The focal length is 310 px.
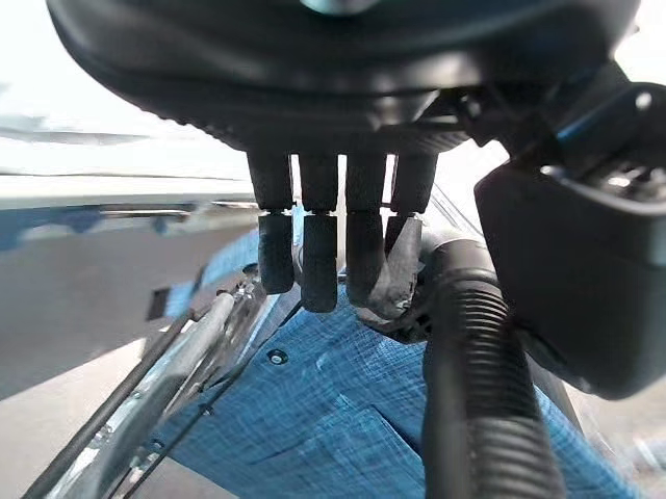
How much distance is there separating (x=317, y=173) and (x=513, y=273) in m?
0.067

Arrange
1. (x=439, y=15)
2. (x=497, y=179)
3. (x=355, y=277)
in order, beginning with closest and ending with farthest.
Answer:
(x=439, y=15)
(x=497, y=179)
(x=355, y=277)

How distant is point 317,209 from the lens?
11.6 centimetres

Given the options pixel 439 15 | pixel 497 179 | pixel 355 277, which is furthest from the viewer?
pixel 355 277

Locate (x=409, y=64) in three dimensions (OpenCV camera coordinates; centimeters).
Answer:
(0.9, -3.0, 4.9)

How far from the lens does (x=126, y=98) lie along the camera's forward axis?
0.056m

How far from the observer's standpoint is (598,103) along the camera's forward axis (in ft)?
0.164

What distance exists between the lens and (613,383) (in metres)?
0.062

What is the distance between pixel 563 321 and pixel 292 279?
3.49 inches

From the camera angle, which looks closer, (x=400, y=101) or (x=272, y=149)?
(x=400, y=101)

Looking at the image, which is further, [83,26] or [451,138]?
[451,138]

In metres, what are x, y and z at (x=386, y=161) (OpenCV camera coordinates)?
(0.013, -0.033, 0.105)

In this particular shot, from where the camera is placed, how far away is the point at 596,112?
50 millimetres

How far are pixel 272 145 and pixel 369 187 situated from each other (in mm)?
39

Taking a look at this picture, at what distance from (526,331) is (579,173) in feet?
0.126

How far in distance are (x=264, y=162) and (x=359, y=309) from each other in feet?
0.210

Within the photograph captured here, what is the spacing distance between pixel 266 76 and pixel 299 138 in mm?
21

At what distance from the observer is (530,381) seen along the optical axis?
0.069m

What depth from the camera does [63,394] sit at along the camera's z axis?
19.72 inches

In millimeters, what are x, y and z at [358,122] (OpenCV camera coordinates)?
(2, -28, 62)

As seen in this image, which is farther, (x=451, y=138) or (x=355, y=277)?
(x=355, y=277)

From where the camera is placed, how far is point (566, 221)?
55 mm

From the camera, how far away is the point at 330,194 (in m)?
0.114
